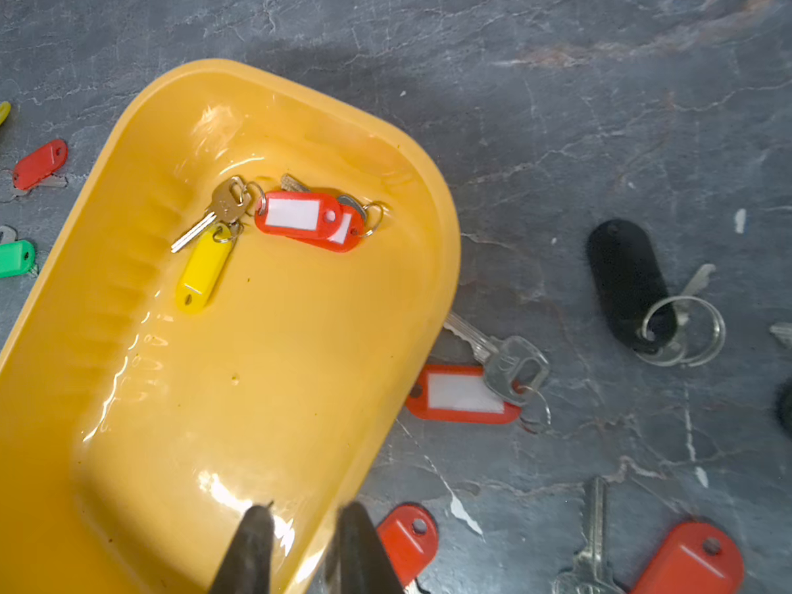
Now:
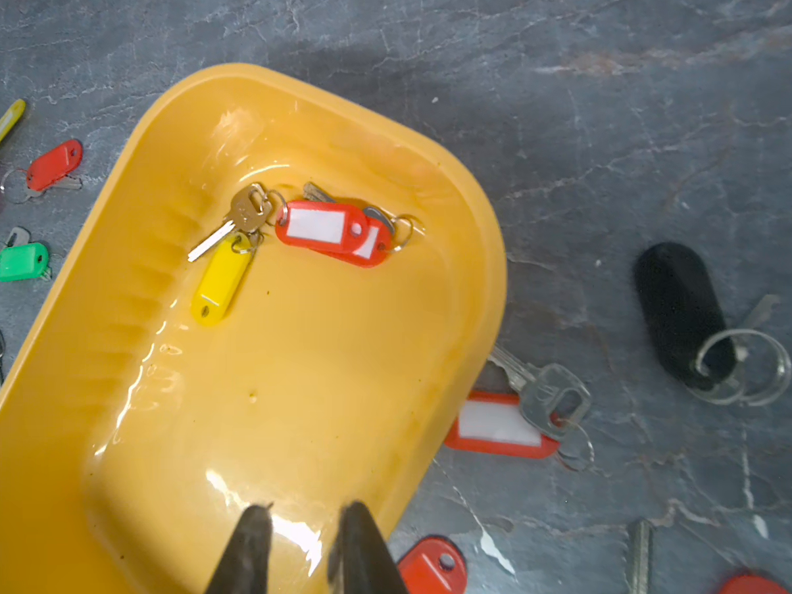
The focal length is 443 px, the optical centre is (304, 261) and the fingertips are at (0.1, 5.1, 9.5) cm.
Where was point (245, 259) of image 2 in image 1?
[226, 248]
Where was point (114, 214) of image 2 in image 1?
[97, 207]
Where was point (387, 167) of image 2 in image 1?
[359, 157]
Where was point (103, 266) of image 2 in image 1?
[87, 259]
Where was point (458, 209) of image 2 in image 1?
[421, 194]
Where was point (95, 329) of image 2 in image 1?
[80, 320]
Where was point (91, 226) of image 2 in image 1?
[73, 220]
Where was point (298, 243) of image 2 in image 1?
[276, 231]
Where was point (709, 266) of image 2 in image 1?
[653, 240]
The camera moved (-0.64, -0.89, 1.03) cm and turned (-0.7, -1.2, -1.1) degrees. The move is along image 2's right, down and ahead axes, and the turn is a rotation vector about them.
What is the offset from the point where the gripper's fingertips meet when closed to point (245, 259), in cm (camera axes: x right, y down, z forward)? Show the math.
In image 1: (226, 248)
Lens distortion: small, but non-square pixels can throw off triangulation
Estimated depth ≈ 23.0 cm
Right of the camera = (x − centre x) × depth ÷ focal length = (245 − 304) × 23.0 ÷ 443 = -3.1 cm
Down from the camera = (y − centre y) × depth ÷ focal length = (259 − 261) × 23.0 ÷ 443 = -0.1 cm
From the fingertips = (right, down, depth) − fingertips = (-3.1, -0.1, 23.0) − (0.1, 5.1, 9.5) = (-3.2, -5.2, 13.5) cm
If I closed now, would that point be between the fingertips? no
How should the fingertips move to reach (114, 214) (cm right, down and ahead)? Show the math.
In image 1: (97, 207)
Lens distortion: small, but non-square pixels can throw off triangulation
Estimated depth ≈ 20.1 cm
Right of the camera = (x − centre x) × depth ÷ focal length = (114 − 304) × 20.1 ÷ 443 = -8.6 cm
Down from the camera = (y − centre y) × depth ÷ focal length = (214 − 261) × 20.1 ÷ 443 = -2.1 cm
From the fingertips = (right, down, depth) − fingertips = (-8.6, -2.1, 20.1) − (0.1, 5.1, 9.5) = (-8.7, -7.2, 10.6) cm
If I closed now, would that point be between the fingertips? no
